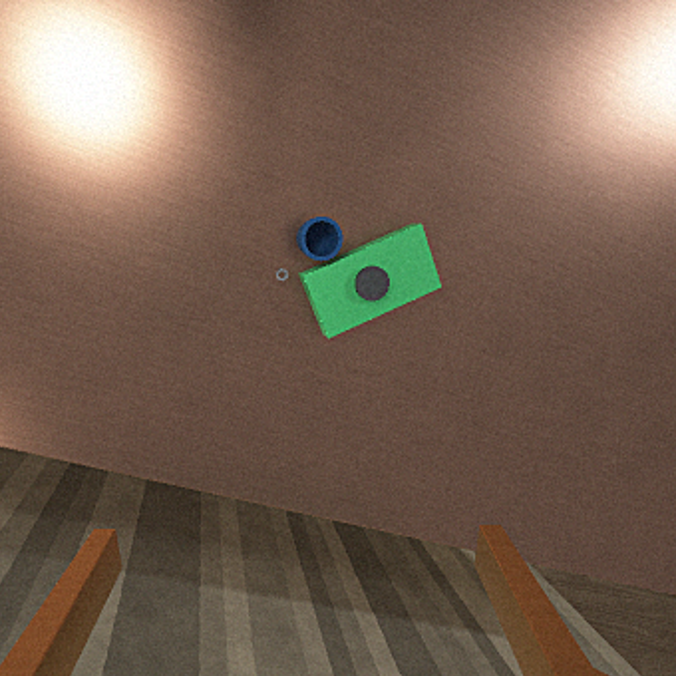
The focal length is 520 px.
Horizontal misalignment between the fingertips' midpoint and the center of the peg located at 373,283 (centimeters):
13
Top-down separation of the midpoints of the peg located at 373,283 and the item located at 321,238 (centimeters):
6
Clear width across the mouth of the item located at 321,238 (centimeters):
3
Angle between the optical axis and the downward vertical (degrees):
18
